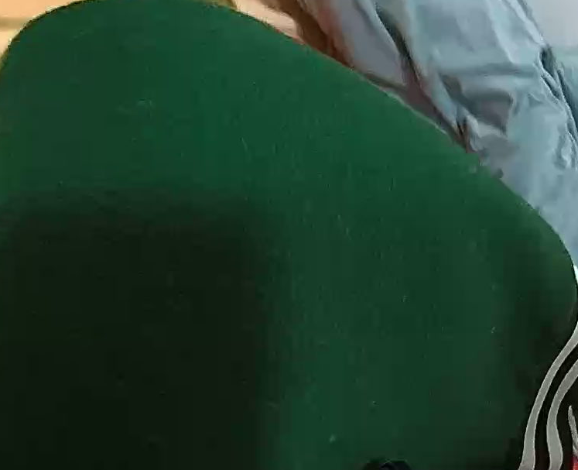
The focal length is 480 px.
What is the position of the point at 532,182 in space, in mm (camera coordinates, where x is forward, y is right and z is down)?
(576, 329, -83)

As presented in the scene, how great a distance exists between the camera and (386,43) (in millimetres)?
561

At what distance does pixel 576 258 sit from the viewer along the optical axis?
2.004ft

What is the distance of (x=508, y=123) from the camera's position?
1.839ft

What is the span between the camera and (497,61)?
53.0 centimetres

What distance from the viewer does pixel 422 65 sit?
0.55 meters

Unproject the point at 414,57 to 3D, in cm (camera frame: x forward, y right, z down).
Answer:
(54.9, 16.2, -22.3)

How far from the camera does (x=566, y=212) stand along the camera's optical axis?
59.9 cm

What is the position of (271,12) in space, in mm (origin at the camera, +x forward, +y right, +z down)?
(621, -10, -318)

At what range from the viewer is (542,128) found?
0.57m

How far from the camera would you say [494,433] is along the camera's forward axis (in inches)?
5.11

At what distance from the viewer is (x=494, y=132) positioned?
570 millimetres
